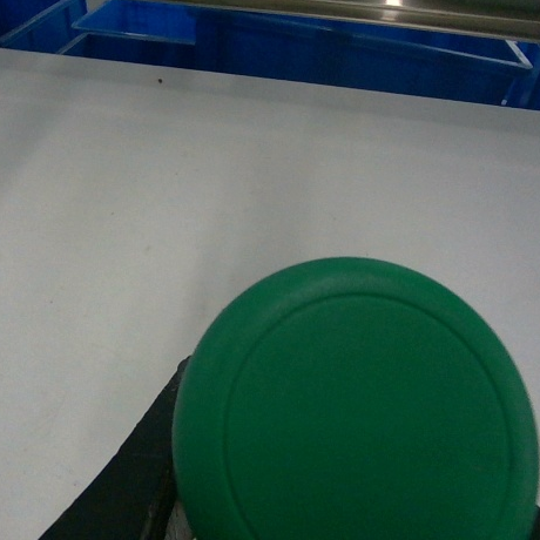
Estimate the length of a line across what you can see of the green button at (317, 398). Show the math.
Physical size ≈ 4.8 cm
Edges: (176, 398), (528, 398)
Apparent size = 528 - 176 = 352 px
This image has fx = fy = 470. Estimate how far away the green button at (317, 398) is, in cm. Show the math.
Distance = focal length × physical size / apparent size = 470 × 4.8 / 352 = 6.4 cm
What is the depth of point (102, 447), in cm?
25.0
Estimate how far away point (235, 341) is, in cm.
6.3
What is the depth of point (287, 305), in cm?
6.4
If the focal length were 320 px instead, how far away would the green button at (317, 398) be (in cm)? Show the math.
Distance = focal length × physical size / apparent size = 320 × 4.8 / 352 = 4.4 cm
